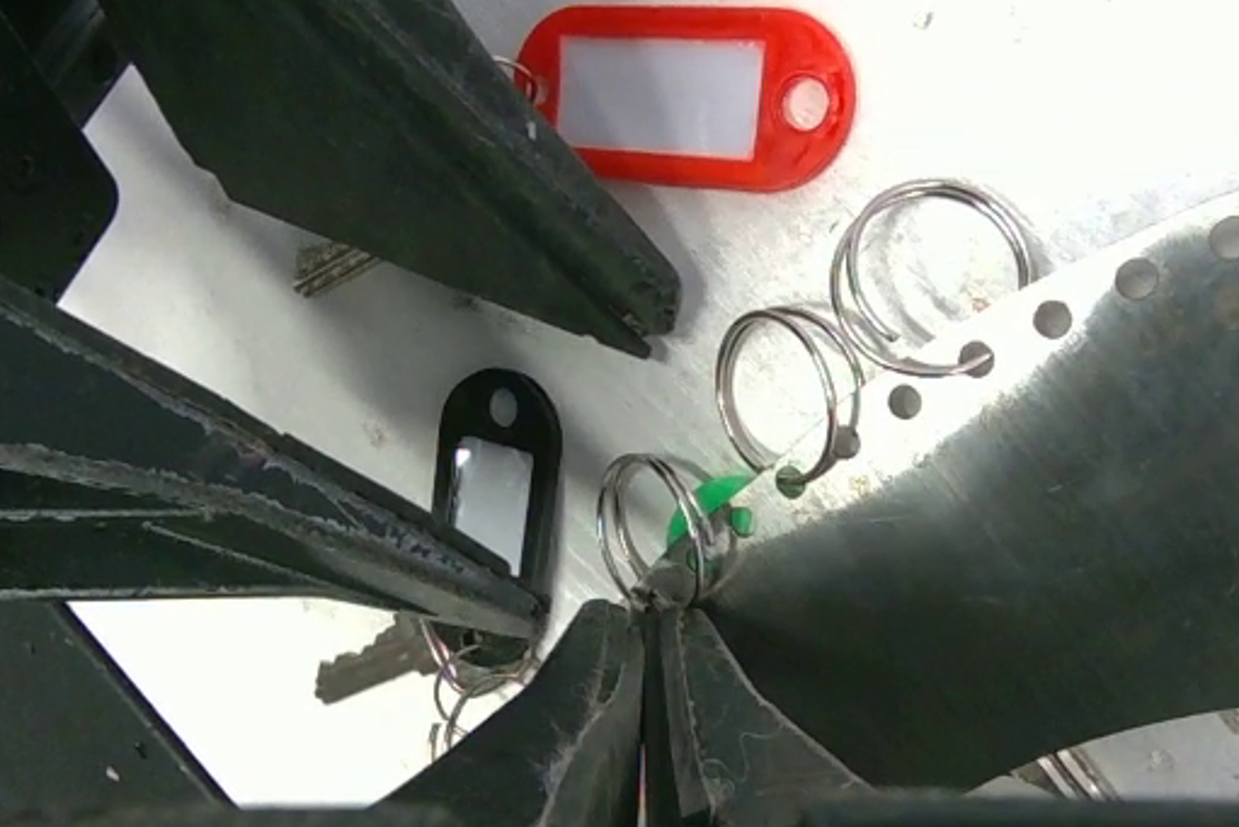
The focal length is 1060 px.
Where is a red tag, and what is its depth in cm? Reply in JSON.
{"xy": [689, 95], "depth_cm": 13.8}
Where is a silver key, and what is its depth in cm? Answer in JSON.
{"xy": [396, 656], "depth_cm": 18.7}
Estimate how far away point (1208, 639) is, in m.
0.127
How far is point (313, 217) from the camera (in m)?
0.144
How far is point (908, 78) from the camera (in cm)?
12.5
